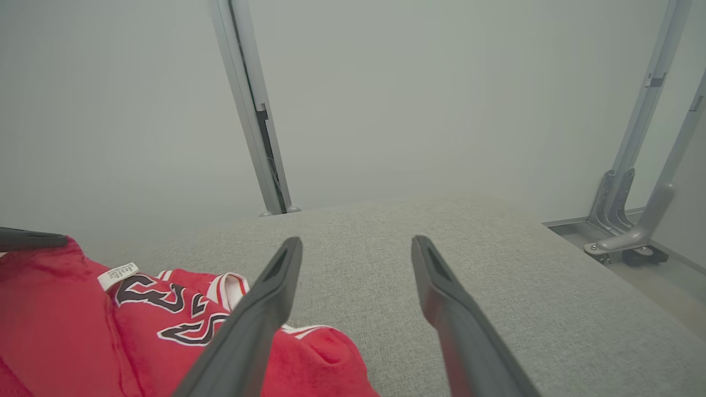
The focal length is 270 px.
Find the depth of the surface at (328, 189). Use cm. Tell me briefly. 73.9 centimeters, roughly.
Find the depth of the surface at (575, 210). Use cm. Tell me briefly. 86.8 centimeters, roughly.
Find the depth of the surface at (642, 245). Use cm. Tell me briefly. 74.8 centimeters, roughly.
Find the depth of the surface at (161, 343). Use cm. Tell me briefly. 18.2 centimeters, roughly.
